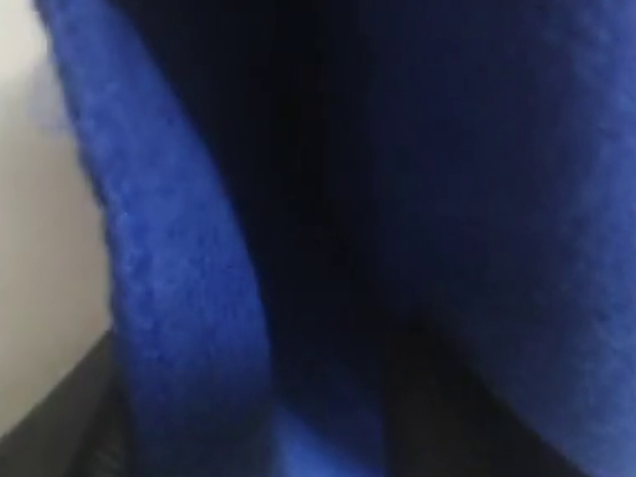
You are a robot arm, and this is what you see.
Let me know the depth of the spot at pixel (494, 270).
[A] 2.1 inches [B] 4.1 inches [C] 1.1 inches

B

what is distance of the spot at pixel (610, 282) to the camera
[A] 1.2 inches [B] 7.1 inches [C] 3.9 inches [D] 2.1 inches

C

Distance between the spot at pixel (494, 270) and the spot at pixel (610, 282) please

0.5 inches

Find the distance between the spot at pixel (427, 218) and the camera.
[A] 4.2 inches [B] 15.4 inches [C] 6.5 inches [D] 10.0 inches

A

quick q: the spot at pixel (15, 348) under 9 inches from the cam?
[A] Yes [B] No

A

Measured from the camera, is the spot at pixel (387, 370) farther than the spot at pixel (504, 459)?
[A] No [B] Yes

B

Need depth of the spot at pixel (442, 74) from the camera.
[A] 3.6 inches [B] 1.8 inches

A

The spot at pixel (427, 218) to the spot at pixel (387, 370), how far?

0.9 inches

